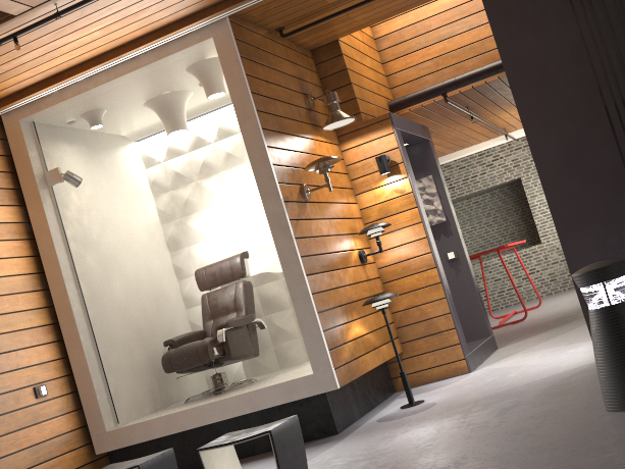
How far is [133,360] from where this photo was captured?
289 inches

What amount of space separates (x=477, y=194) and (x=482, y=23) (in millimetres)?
7321

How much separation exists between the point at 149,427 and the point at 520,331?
4793 millimetres

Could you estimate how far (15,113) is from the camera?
22.9ft

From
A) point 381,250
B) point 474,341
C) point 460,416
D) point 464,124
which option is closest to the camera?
point 460,416

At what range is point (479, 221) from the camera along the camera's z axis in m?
16.2

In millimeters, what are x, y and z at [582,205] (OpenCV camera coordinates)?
(1707, -183, 5659)

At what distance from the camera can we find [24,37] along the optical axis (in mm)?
5783

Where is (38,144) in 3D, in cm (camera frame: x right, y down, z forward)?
(-213, -70, 707)

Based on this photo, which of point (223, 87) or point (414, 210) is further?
point (414, 210)

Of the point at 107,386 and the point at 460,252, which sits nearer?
the point at 107,386

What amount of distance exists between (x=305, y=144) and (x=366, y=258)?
1118 millimetres

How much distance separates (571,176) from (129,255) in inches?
153

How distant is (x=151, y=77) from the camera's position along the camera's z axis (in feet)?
22.6

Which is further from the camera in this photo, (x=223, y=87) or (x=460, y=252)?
(x=460, y=252)

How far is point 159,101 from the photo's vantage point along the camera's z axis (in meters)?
7.43

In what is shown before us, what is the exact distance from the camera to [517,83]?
228 inches

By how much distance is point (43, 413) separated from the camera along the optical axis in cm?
646

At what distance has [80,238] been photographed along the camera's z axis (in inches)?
284

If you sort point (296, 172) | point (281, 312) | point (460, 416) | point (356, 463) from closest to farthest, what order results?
point (356, 463)
point (460, 416)
point (296, 172)
point (281, 312)

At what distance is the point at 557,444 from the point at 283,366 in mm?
4335

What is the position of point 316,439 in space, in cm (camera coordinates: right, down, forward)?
(3, 145, 638)

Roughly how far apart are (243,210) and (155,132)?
1102 millimetres
